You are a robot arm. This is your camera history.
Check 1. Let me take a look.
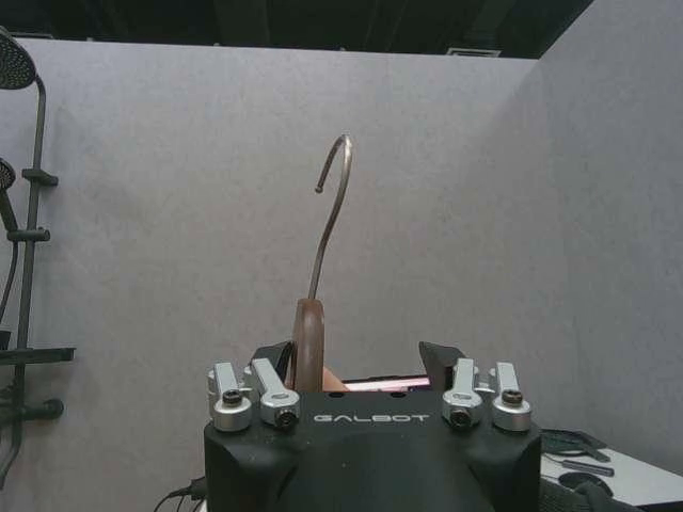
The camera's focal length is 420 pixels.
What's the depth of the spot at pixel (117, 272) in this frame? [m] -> 1.34
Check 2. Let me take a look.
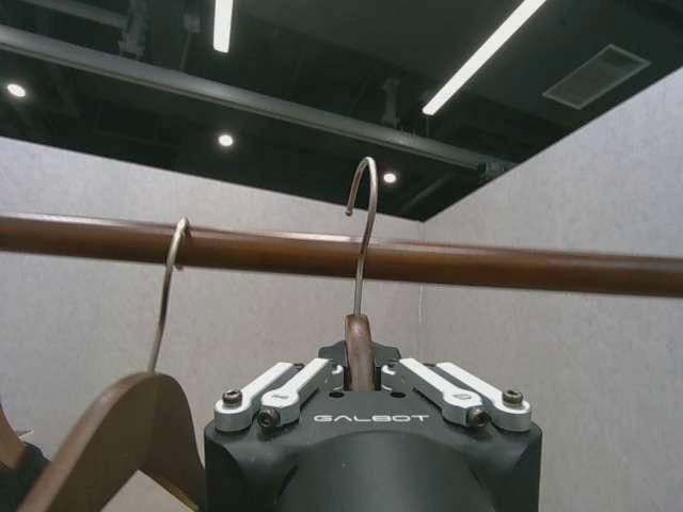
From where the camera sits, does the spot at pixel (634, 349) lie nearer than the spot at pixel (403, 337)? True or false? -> True
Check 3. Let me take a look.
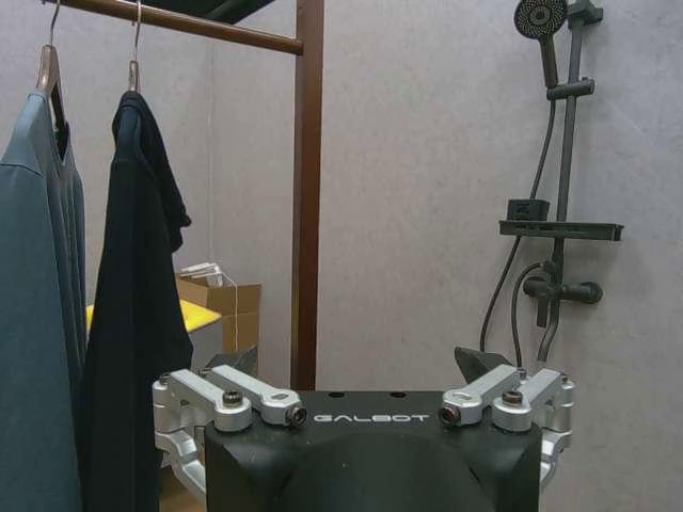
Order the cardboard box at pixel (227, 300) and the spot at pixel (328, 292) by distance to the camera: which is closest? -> spot at pixel (328, 292)
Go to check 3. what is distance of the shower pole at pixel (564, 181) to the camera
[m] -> 1.09
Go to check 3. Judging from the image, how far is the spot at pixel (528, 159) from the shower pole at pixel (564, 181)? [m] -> 0.14
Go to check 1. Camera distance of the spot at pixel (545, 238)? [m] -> 1.55
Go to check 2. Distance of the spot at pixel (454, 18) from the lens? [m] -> 3.02
